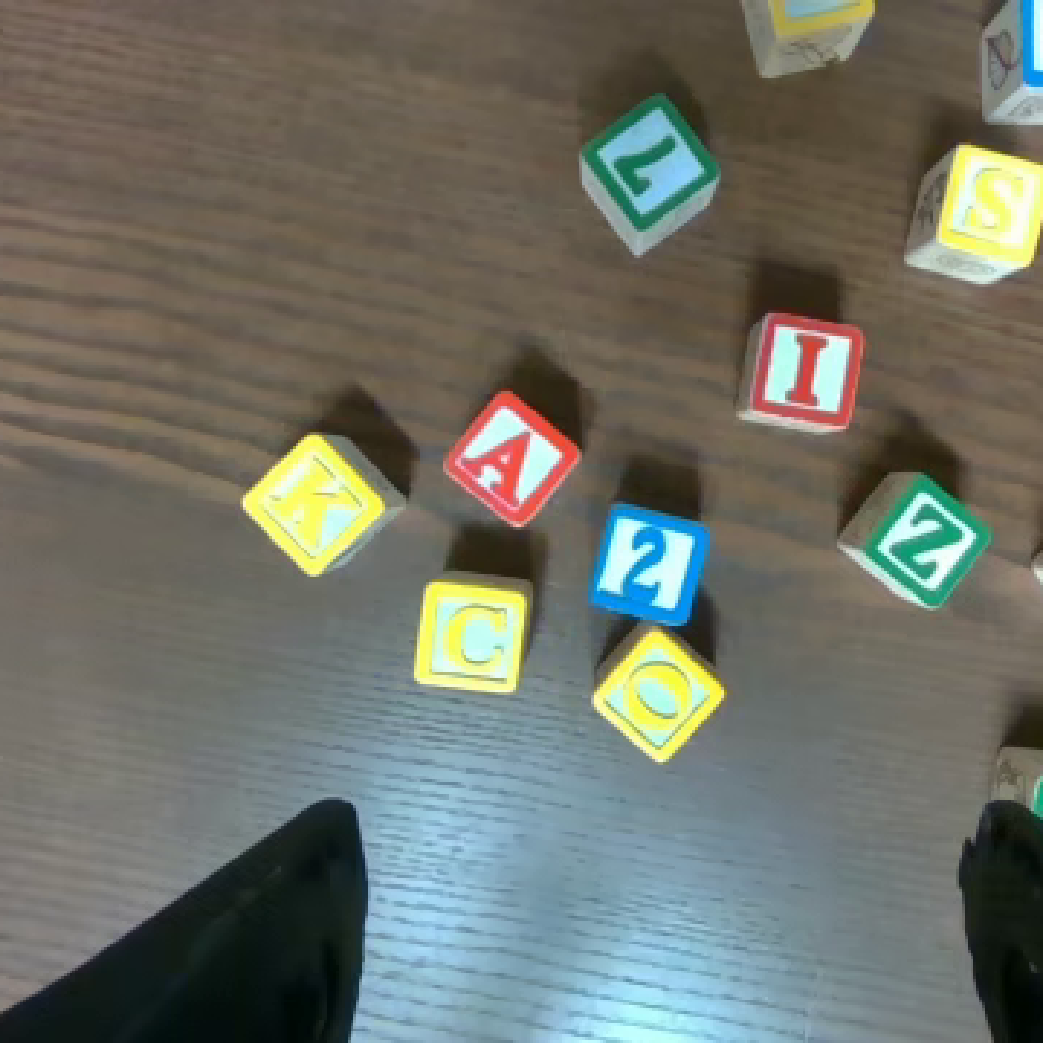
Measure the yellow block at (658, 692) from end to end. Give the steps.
Real span ≈ 3.2 cm
Endpoints: (616, 654), (697, 728)
Span in the image = √((697 − 616)² + (728 − 654)²) = 110 px
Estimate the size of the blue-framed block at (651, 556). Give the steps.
Real span ≈ 3.0 cm
Endpoints: (637, 615), (662, 514)
Span in the image = √((662 − 637)² + (615 − 514)²) = 104 px
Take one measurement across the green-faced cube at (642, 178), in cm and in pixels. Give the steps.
Real span ≈ 3.4 cm
Endpoints: (602, 209), (697, 138)
Span in the image = √((697 − 602)² + (209 − 138)²) = 119 px
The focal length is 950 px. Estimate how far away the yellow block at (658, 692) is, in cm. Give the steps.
Depth = focal length × real span / span in the image = 950 × 3.2 / 110 = 27.6 cm
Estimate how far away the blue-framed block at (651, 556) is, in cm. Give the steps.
Depth = focal length × real span / span in the image = 950 × 3.0 / 104 = 27.4 cm
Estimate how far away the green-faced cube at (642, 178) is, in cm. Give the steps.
Depth = focal length × real span / span in the image = 950 × 3.4 / 119 = 27.1 cm
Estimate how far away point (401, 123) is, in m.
0.29
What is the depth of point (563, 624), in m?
0.30
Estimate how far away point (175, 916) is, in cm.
6.9
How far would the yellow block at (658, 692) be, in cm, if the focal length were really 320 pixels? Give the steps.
Depth = focal length × real span / span in the image = 320 × 3.2 / 110 = 9.3 cm
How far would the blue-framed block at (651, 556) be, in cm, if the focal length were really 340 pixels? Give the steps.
Depth = focal length × real span / span in the image = 340 × 3.0 / 104 = 9.8 cm
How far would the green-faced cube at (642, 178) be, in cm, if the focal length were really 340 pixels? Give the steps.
Depth = focal length × real span / span in the image = 340 × 3.4 / 119 = 9.7 cm
